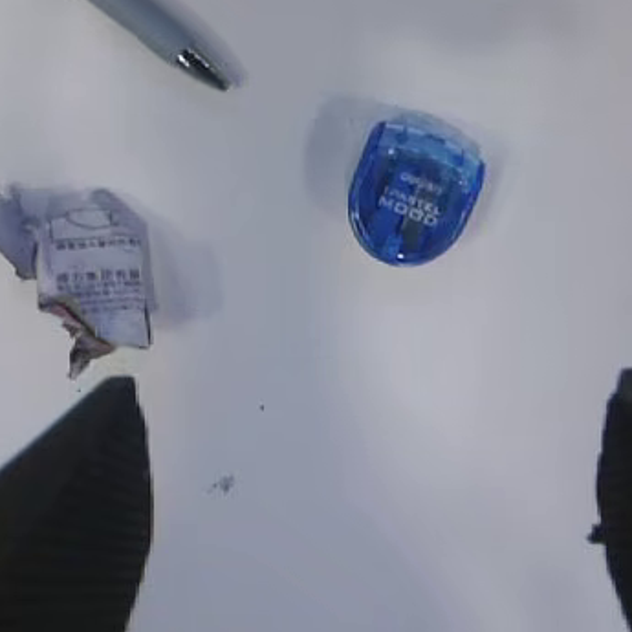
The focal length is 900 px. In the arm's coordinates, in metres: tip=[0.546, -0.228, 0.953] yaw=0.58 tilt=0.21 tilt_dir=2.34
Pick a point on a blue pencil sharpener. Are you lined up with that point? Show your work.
Blue pencil sharpener: pixel (416, 185)
Spot straight below the gripper: (378, 187)
Error right in the image ≈ 0.011 m
Error up in the image ≈ 0.001 m
Image right, in the arm's axes = (cos(yaw), sin(yaw)) = (cos(0.58), sin(0.58)) = (0.836, 0.548)
Image up, in the arm's axes = (-sin(yaw), cos(yaw)) = (-0.548, 0.836)
Move = error right × image right + error up × image up = 0.011 × (0.836, 0.548) + 0.001 × (-0.548, 0.836) = (0.009, 0.007) m
New position = tip + move = (0.546, -0.228) + (0.009, 0.007) = (0.555, -0.221) m
Length of the move = √(0.009² + 0.007²) = 0.011 m
Lined up (within 0.02 m)? 0.011 < 0.02, so yes
